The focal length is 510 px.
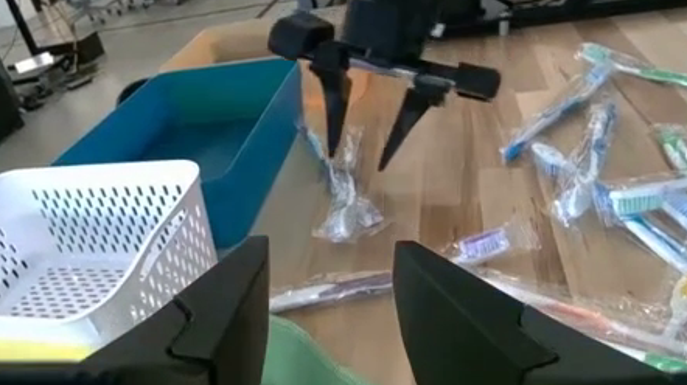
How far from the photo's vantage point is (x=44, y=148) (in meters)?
2.80

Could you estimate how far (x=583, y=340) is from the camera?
0.224 feet

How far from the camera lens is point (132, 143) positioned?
533 millimetres

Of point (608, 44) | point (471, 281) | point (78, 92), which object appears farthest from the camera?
point (78, 92)

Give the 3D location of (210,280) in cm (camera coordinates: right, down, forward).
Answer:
(-2.2, 1.5, 8.2)

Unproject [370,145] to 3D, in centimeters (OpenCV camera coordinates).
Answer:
(2.5, -4.7, 49.8)

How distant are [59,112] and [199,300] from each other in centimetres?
381.4

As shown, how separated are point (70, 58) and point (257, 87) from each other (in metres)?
3.90

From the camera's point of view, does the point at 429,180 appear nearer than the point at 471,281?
No

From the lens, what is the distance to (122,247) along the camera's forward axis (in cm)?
38.5

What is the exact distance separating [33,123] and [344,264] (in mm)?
3588

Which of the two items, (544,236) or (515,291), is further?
(544,236)

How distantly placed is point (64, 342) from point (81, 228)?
0.17m

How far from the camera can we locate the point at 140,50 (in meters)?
4.24

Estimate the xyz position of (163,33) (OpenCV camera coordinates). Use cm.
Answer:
(-172.4, -153.1, 463.4)

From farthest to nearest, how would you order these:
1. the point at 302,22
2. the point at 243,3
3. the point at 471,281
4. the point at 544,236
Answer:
the point at 243,3, the point at 302,22, the point at 544,236, the point at 471,281

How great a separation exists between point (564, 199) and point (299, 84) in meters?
0.29

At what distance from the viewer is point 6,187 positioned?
37.0cm

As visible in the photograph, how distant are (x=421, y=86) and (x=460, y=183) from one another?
87mm

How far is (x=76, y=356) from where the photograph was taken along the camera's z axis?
0.24 m

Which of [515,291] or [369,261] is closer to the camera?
[515,291]

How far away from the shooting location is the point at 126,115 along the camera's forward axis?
20.58 inches

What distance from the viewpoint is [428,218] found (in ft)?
1.28
